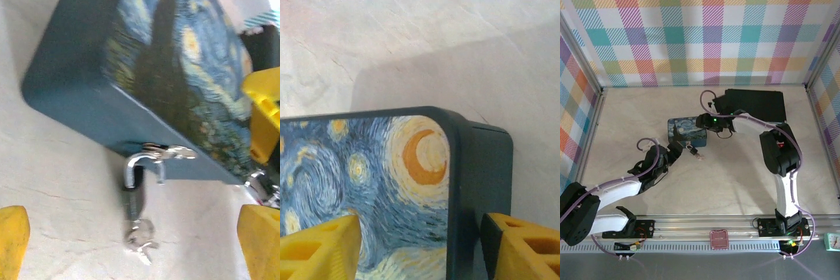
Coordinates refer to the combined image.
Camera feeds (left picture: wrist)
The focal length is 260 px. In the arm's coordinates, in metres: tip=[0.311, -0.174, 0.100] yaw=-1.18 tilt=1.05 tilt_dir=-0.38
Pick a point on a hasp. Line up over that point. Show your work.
Hasp: at (173, 154)
Spot straight below the gripper: (17, 206)
Error right in the image ≈ 0.067 m
Error up in the image ≈ 0.030 m
Image right, in the arm's axes = (cos(yaw), sin(yaw)) = (cos(-1.18), sin(-1.18)) = (0.381, -0.925)
Image up, in the arm's axes = (-sin(yaw), cos(yaw)) = (0.925, 0.381)
Move = error right × image right + error up × image up = 0.067 × (0.381, -0.925) + 0.030 × (0.925, 0.381) = (0.053, -0.051) m
Goal = tip + move = (0.311, -0.174) + (0.053, -0.051) = (0.364, -0.225) m
Distance to move = √(0.053² + (-0.051)²) = 0.074 m
Lined up before moving (within 0.02 m)? 0.074 ≥ 0.02, so no
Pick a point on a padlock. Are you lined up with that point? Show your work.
Padlock: at (134, 197)
Spot straight below the gripper: (17, 206)
Error right in the image ≈ 0.082 m
Error up in the image ≈ 0.001 m
Image right, in the arm's axes = (cos(yaw), sin(yaw)) = (cos(-1.18), sin(-1.18)) = (0.381, -0.925)
Image up, in the arm's axes = (-sin(yaw), cos(yaw)) = (0.925, 0.381)
Move = error right × image right + error up × image up = 0.082 × (0.381, -0.925) + 0.001 × (0.925, 0.381) = (0.032, -0.075) m
Goal = tip + move = (0.311, -0.174) + (0.032, -0.075) = (0.343, -0.249) m
Distance to move = √(0.032² + (-0.075)²) = 0.082 m
Lined up (within 0.02 m)? 0.082 ≥ 0.02, so no
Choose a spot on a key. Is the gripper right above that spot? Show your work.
Key: at (141, 243)
Spot straight below the gripper: (17, 206)
Error right in the image ≈ 0.109 m
Error up in the image ≈ -0.038 m
Image right, in the arm's axes = (cos(yaw), sin(yaw)) = (cos(-1.18), sin(-1.18)) = (0.381, -0.925)
Image up, in the arm's axes = (-sin(yaw), cos(yaw)) = (0.925, 0.381)
Move = error right × image right + error up × image up = 0.109 × (0.381, -0.925) + (-0.038) × (0.925, 0.381) = (0.006, -0.115) m
Goal = tip + move = (0.311, -0.174) + (0.006, -0.115) = (0.317, -0.289) m
Distance to move = √(0.006² + (-0.115)²) = 0.115 m
Lined up (within 0.02 m)? 0.115 ≥ 0.02, so no
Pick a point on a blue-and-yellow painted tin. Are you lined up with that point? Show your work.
Blue-and-yellow painted tin: at (121, 48)
Spot straight below the gripper: (17, 206)
Error right in the image ≈ -0.001 m
Error up in the image ≈ 0.069 m
Image right, in the arm's axes = (cos(yaw), sin(yaw)) = (cos(-1.18), sin(-1.18)) = (0.381, -0.925)
Image up, in the arm's axes = (-sin(yaw), cos(yaw)) = (0.925, 0.381)
Move = error right × image right + error up × image up = -0.001 × (0.381, -0.925) + 0.069 × (0.925, 0.381) = (0.063, 0.027) m
Goal = tip + move = (0.311, -0.174) + (0.063, 0.027) = (0.374, -0.147) m
Distance to move = √(0.063² + 0.027²) = 0.069 m
Lined up (within 0.02 m)? 0.069 ≥ 0.02, so no
